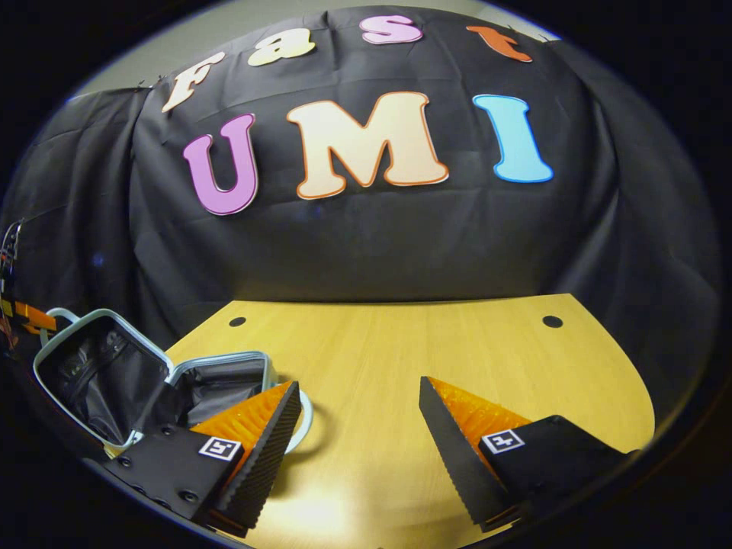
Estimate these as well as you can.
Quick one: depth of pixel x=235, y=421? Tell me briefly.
Estimated at 0.084 m.
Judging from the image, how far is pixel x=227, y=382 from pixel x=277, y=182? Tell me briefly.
Estimated: 0.566 m.
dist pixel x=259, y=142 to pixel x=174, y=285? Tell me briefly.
Looks like 0.703 m.
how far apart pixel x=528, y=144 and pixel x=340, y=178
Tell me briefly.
0.534 m or so.
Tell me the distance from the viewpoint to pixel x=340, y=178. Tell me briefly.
Estimated at 0.571 m.
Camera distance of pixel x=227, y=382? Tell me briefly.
It's about 0.391 m away.
